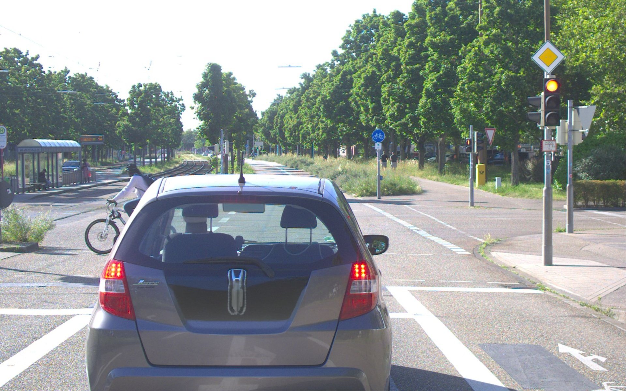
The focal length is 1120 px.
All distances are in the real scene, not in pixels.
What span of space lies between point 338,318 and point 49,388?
311cm

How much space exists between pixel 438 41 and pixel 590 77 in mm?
13341

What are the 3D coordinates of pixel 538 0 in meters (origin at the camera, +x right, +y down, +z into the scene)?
(11.10, -9.29, 54.60)

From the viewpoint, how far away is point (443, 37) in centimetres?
6545

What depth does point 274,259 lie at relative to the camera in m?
7.05

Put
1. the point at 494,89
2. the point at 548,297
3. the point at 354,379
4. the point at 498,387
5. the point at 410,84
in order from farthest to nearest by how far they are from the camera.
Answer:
the point at 410,84 → the point at 494,89 → the point at 548,297 → the point at 498,387 → the point at 354,379

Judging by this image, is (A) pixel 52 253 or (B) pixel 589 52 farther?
(B) pixel 589 52

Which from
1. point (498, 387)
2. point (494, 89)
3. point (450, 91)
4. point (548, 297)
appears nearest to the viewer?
point (498, 387)

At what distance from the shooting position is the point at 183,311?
5.81m

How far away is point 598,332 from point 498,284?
4.99 meters

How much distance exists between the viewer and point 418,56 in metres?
76.6

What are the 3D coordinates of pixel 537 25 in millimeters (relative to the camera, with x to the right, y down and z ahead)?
(10789, -7889, 53286)

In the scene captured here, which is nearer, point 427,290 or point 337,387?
point 337,387

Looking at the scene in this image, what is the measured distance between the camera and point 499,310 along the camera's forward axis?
1304cm

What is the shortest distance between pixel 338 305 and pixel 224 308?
59cm

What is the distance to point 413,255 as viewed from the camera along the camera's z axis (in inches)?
836

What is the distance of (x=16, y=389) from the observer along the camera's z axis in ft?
25.8

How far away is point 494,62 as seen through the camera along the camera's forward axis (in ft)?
188

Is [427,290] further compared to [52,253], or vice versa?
[52,253]

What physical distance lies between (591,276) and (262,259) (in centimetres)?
1021

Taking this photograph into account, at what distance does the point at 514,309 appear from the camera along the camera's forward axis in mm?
13114

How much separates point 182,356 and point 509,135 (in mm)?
49415

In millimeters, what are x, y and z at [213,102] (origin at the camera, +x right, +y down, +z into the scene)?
(-4946, -4487, 56726)
